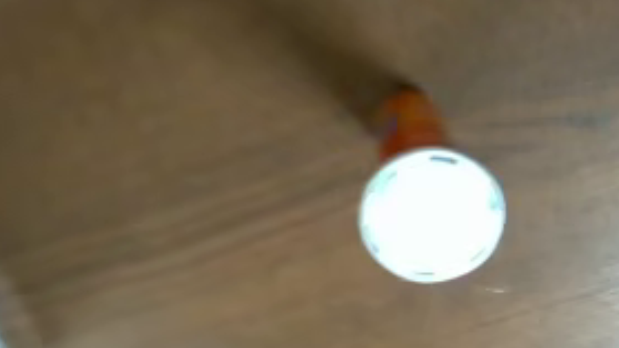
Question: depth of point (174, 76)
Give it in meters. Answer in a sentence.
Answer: Looking through the camera, point (174, 76) is about 0.313 m away.

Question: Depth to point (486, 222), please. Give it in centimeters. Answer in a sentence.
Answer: Measured from the camera, point (486, 222) is 17.7 cm away.

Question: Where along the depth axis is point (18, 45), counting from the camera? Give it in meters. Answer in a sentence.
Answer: Point (18, 45) sits 0.315 m from the camera.

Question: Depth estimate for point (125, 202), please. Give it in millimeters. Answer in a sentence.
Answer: The camera is separated from point (125, 202) by 329 mm.

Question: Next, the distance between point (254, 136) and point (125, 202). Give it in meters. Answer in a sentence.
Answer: The Euclidean distance from point (254, 136) to point (125, 202) measures 0.068 m.

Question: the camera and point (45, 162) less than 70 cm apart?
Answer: Yes.

